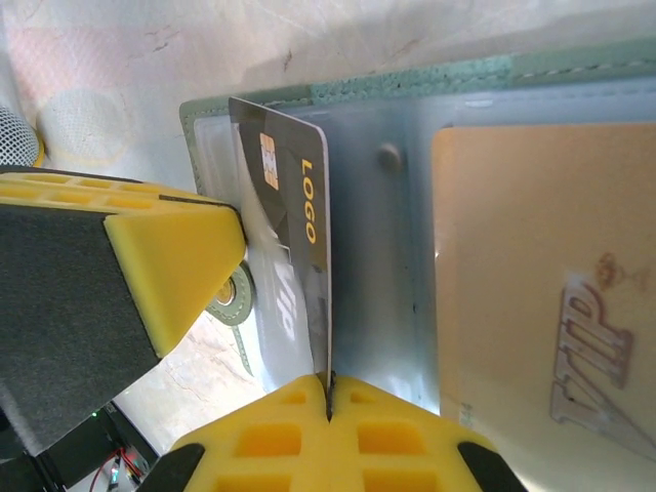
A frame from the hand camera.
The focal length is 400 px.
the gold VIP card at (533, 256) range from camera (m) = 0.06
the card holder at (451, 77) observed depth (m) = 0.07
the point at (419, 92) camera range (m) = 0.08
the gold VIP card at (533, 256) distance from the card holder at (451, 77) (m) = 0.03
distance from camera to the point at (113, 333) (m) = 0.09
range the point at (246, 181) to the point at (522, 270) (m) = 0.07
the point at (567, 300)-the point at (361, 98) closer to camera = point at (567, 300)
sensor-to-point at (522, 270) distance (m) = 0.07
